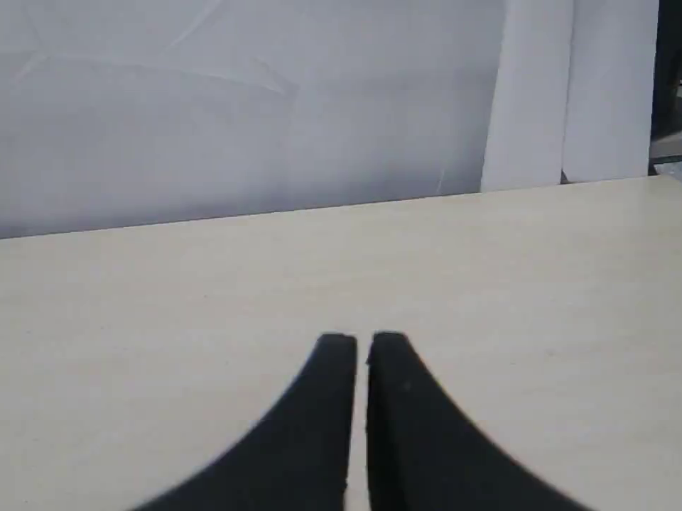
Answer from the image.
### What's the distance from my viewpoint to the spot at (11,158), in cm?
65.6 cm

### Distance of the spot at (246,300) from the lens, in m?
0.550 m

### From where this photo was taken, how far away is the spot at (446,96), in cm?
70.7 cm

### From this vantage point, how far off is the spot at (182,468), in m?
0.378 m

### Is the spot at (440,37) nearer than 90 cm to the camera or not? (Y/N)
Y

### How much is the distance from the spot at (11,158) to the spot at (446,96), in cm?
46.4 cm

